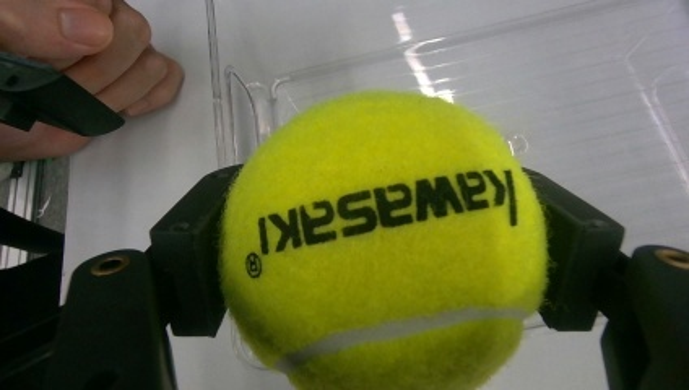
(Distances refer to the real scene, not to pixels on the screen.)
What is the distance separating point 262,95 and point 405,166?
179 mm

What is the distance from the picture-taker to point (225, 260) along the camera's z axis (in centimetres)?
7.1

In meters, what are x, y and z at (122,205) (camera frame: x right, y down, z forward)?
(-0.136, 0.007, 0.216)

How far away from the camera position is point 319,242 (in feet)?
0.197

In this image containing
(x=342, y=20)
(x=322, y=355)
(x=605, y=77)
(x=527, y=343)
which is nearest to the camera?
(x=322, y=355)

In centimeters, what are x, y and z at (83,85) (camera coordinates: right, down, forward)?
(-12.9, -5.4, 17.4)

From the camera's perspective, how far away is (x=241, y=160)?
21.3 cm

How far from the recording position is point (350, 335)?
0.197ft

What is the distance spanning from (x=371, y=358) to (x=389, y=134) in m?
0.039

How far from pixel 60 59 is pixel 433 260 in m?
0.181

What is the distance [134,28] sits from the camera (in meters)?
0.171

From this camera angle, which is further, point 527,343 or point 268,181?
point 527,343

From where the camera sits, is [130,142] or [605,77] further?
[130,142]

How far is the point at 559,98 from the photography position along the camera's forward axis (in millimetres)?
193

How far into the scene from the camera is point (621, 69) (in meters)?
0.193

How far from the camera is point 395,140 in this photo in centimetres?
6.3

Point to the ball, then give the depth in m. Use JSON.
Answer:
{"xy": [382, 244], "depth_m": 0.059}

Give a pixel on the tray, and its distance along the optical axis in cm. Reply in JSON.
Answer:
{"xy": [455, 57], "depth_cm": 20.8}

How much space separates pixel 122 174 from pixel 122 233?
3.8cm
